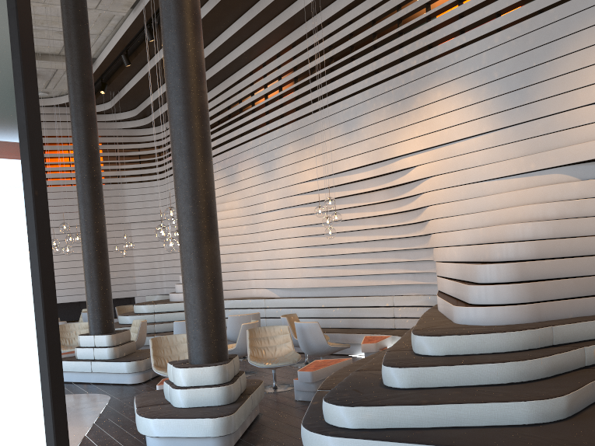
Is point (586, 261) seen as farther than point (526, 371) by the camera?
Yes

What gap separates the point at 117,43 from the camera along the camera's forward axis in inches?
530

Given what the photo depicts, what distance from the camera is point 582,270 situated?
611cm

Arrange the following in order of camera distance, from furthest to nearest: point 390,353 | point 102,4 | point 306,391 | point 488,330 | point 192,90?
point 102,4 > point 306,391 > point 192,90 > point 390,353 > point 488,330

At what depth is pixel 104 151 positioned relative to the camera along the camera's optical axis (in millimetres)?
23031

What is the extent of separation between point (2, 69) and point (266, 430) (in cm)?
528

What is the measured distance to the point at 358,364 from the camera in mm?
7574

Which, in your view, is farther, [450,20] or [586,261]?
[450,20]

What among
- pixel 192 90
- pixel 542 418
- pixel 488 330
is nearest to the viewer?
pixel 542 418

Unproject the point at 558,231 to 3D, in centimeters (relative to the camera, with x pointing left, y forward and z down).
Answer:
(-245, 636, 8)

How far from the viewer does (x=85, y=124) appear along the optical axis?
1030 centimetres

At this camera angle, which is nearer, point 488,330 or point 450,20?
point 488,330

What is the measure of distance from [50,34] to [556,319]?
11043mm

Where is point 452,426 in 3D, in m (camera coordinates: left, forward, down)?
(-1.06, 4.59, 1.40)

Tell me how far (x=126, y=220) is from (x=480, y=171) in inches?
491

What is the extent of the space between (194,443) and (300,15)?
7.43 m

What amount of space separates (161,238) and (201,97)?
1925mm

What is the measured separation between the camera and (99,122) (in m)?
18.5

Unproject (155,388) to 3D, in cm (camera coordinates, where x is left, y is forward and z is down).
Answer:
(194, 927, 225)

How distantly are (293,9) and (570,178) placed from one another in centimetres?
579

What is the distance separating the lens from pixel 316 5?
10651 millimetres

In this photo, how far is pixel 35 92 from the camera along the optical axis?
1716 millimetres

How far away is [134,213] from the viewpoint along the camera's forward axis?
1845 cm
